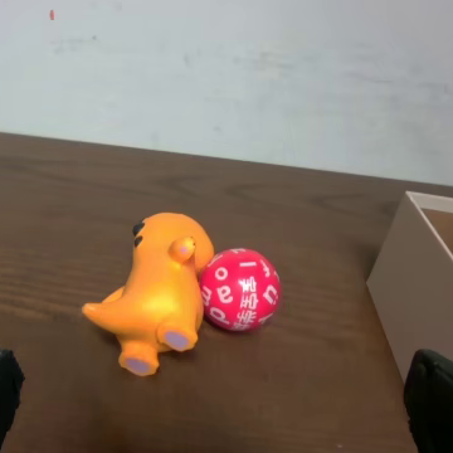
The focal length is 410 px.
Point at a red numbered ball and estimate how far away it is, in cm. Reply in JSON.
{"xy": [240, 283], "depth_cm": 29.1}
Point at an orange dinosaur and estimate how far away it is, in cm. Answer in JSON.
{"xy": [150, 312], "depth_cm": 25.3}
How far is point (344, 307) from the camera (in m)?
0.37
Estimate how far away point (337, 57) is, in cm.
53.3
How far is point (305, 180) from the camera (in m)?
0.58
